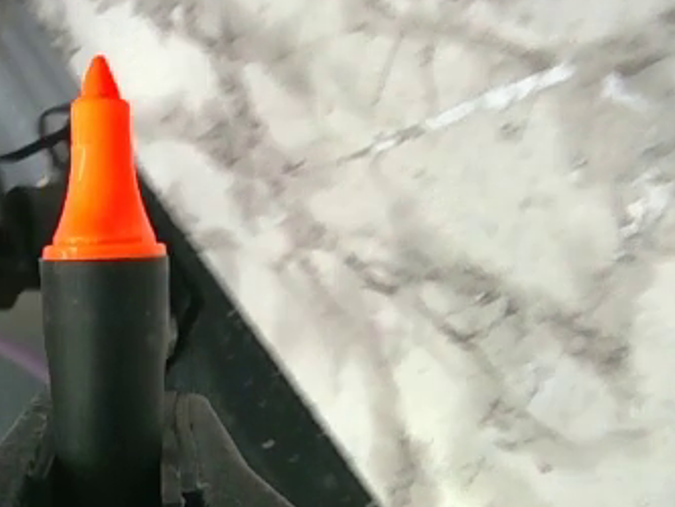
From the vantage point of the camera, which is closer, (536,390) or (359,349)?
(536,390)

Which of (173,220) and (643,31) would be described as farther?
(173,220)

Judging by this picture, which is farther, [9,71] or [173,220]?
[9,71]

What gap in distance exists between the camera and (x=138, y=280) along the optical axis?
0.10 metres

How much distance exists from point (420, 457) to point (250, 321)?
120 mm

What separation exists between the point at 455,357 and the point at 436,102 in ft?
0.30

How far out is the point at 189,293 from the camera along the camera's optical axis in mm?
467

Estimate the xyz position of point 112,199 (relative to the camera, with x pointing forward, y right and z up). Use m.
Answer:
(0.107, -0.028, 0.007)

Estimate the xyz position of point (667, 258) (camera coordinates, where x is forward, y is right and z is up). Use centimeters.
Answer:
(26.9, 9.1, -0.2)

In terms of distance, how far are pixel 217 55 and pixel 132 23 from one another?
0.10 metres

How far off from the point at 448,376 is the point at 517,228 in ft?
0.20

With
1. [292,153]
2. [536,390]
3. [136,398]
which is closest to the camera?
[136,398]

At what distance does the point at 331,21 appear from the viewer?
38.1 centimetres

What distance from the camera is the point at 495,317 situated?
1.028 feet

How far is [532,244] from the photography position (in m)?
0.30

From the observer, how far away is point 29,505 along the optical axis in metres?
0.09

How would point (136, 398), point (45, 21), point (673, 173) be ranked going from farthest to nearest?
point (45, 21) > point (673, 173) > point (136, 398)

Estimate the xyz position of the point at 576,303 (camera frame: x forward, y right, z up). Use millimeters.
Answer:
(291, 72, -16)

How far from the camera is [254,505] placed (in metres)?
0.09

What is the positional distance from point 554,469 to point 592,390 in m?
0.03

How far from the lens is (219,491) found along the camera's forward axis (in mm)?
95

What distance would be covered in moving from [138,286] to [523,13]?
0.769 ft

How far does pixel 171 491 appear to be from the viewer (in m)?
0.10
